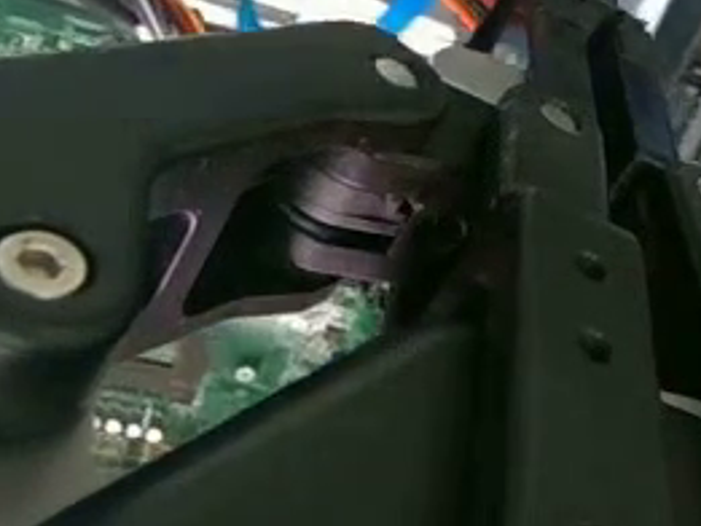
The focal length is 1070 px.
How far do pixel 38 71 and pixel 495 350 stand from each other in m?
0.043

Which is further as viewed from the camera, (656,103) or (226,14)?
(226,14)

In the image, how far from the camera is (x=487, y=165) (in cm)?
11.3

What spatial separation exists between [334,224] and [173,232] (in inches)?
0.82

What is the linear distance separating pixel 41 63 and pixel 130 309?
1.05 inches

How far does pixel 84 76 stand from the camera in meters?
0.091

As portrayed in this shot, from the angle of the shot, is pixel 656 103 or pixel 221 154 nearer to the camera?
pixel 221 154

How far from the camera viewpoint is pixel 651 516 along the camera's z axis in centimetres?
6.9

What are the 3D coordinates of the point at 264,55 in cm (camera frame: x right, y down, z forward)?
(-0.8, -2.0, 10.4)

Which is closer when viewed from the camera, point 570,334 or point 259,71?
point 570,334

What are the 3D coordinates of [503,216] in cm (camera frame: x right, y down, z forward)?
(1.4, -0.4, 9.6)

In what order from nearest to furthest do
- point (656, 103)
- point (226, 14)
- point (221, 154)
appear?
1. point (221, 154)
2. point (656, 103)
3. point (226, 14)

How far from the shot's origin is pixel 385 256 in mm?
113

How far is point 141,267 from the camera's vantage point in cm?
7.8

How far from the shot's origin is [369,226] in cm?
11.3

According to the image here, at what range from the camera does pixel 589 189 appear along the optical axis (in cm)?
10.8

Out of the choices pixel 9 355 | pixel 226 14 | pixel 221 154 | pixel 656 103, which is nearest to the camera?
pixel 9 355

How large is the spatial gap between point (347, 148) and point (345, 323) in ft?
0.939

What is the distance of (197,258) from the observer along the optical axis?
101mm

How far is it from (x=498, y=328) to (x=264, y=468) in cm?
2.2

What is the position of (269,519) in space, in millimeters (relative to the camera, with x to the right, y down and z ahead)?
(-5, 15, 69)

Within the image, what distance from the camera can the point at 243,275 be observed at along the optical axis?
10.8 centimetres
